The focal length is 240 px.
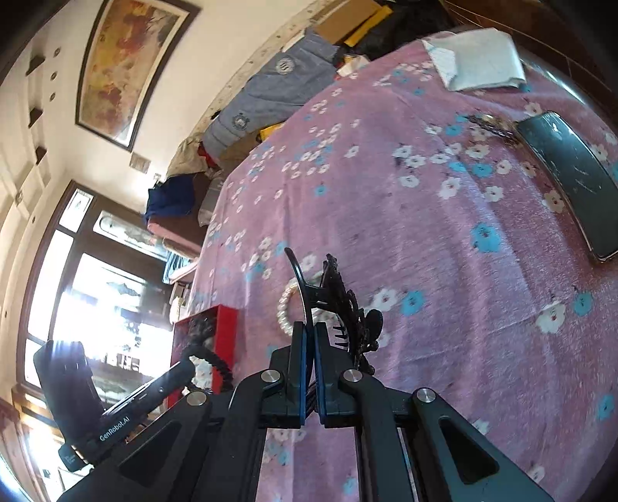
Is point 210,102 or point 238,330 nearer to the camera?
point 238,330

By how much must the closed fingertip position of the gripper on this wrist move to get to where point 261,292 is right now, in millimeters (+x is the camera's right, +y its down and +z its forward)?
(-68, 3, 227)

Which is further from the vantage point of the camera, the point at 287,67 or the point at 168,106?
the point at 168,106

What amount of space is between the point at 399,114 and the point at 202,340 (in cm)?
47.6

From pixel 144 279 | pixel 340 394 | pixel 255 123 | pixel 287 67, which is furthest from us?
pixel 144 279

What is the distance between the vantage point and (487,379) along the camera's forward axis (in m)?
0.117

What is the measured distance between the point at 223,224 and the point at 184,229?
4.695ft

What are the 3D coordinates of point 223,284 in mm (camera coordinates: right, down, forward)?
(-166, 38, 464)

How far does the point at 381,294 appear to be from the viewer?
0.213 metres

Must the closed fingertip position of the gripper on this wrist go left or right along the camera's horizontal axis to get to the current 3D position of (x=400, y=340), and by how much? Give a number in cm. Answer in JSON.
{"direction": "right", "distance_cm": 8.0}

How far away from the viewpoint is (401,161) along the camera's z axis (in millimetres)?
246

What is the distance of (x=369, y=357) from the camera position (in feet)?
0.646

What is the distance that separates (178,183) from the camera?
1.703m

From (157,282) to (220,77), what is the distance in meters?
3.087

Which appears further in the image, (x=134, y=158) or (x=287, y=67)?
(x=134, y=158)

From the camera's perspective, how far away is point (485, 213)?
158 mm

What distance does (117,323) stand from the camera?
264.2cm

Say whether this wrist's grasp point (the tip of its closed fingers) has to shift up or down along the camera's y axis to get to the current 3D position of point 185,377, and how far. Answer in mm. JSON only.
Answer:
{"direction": "down", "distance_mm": 64}

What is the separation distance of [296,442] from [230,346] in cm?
19.3

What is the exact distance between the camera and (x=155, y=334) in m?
3.095

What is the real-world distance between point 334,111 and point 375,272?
1.207 feet

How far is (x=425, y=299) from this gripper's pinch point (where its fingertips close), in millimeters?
112

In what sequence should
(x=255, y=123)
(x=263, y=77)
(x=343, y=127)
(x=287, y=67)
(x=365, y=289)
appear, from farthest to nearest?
(x=255, y=123) → (x=263, y=77) → (x=287, y=67) → (x=343, y=127) → (x=365, y=289)

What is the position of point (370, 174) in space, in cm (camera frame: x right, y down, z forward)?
(8.3, -11.6, 27.6)

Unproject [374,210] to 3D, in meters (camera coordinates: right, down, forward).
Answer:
(0.078, -0.063, 0.255)

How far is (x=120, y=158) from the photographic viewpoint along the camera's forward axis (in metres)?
2.098

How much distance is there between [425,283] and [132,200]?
4058 mm
